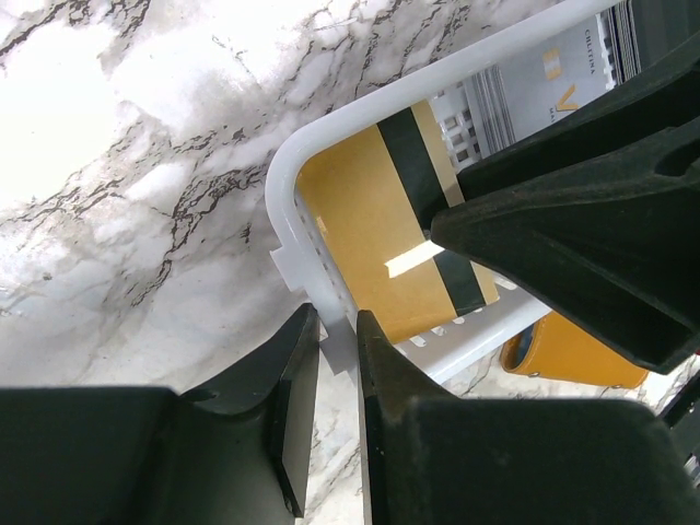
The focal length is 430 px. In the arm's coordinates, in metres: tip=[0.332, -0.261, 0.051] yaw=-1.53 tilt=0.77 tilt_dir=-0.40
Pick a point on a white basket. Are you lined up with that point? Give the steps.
White basket: at (445, 350)
Going straight down, the gripper lands at: (334, 321)
Error right in the image ~ 0.048 m
Error up in the image ~ -0.020 m
Image right, in the arm's axes = (cos(yaw), sin(yaw)) = (cos(-1.53), sin(-1.53)) = (0.041, -0.999)
Image up, in the arm's axes = (-sin(yaw), cos(yaw)) = (0.999, 0.041)
Move = error right * image right + error up * image up = 0.048 * (0.041, -0.999) + (-0.020) * (0.999, 0.041) = (-0.018, -0.049) m
New position = tip + move = (0.332, -0.261) + (-0.018, -0.049) = (0.314, -0.310) m
Distance to move = sqrt((-0.018)**2 + (-0.049)**2) = 0.052 m
Lined up (within 0.02 m)? 0.052 >= 0.02, so no
